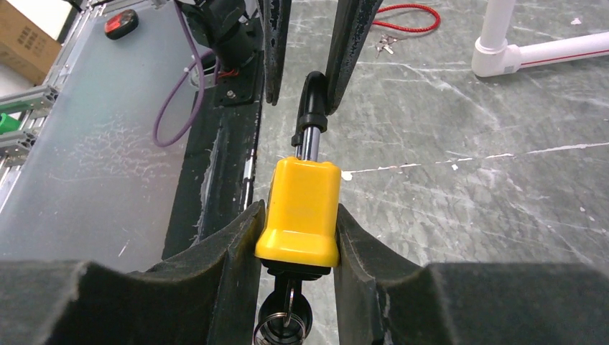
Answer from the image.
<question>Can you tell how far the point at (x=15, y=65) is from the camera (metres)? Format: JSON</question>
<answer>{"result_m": 2.134}</answer>
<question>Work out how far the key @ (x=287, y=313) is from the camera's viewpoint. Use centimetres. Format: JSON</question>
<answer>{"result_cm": 10.9}</answer>
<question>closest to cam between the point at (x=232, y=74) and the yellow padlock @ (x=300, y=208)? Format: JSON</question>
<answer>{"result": "yellow padlock @ (x=300, y=208)"}</answer>
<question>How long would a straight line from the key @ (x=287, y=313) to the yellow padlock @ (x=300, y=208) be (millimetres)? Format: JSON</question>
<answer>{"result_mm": 39}</answer>
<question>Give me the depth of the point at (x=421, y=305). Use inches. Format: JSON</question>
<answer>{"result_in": 1.5}</answer>
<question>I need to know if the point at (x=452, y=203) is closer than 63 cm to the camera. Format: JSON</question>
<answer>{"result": true}</answer>
